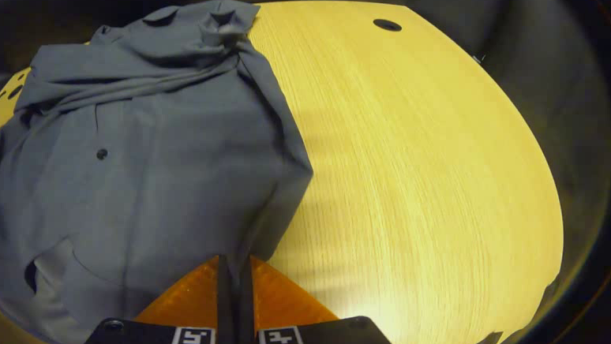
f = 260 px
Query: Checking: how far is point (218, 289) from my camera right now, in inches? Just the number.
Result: 4.2
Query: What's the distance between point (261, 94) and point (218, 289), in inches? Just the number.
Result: 8.4
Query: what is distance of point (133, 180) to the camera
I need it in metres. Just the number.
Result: 0.193
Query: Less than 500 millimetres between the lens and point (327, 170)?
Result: Yes.
